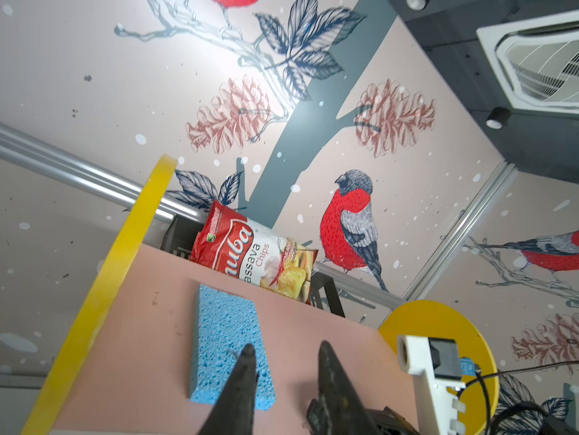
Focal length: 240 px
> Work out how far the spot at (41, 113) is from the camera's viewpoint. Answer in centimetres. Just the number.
34.7
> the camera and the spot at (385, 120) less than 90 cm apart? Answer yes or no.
Yes
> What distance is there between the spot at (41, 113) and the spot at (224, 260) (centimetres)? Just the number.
33.5
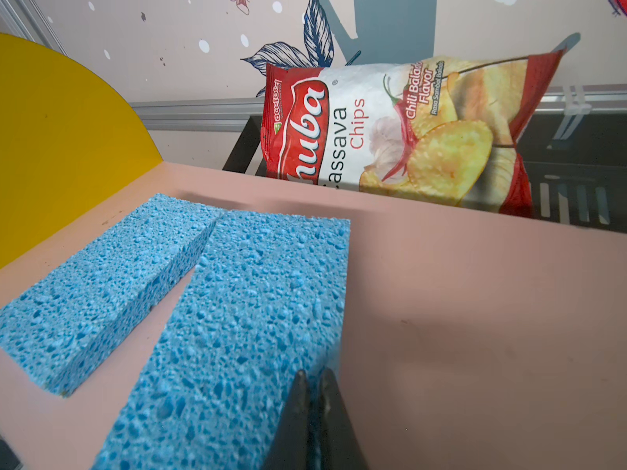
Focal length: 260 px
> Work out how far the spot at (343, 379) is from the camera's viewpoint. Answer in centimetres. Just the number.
11.0
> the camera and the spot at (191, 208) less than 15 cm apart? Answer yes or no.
No
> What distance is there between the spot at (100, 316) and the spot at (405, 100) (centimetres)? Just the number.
25.4
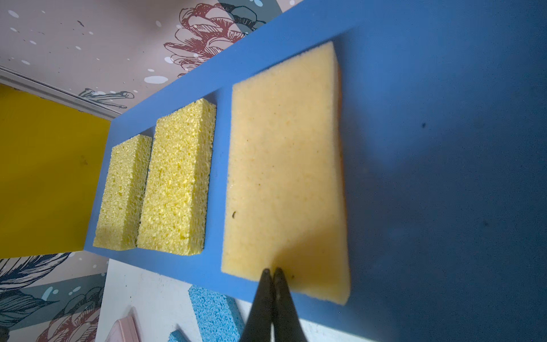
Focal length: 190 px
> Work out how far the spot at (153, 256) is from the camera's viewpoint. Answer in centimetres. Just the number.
18.8
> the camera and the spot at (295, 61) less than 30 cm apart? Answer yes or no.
Yes
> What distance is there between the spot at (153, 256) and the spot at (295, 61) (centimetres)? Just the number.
20.5
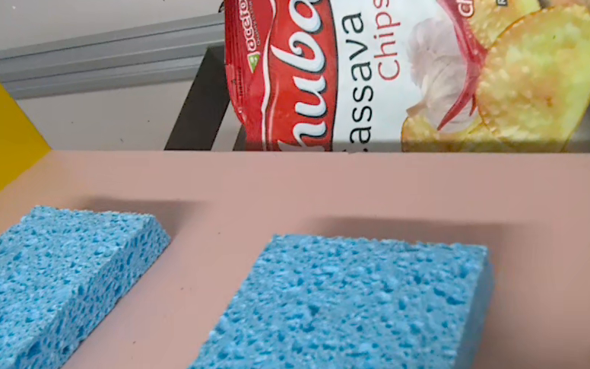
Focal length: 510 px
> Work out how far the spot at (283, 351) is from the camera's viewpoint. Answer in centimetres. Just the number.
14.0
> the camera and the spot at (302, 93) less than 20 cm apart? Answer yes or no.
No
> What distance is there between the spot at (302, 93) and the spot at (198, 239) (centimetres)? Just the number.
12.7
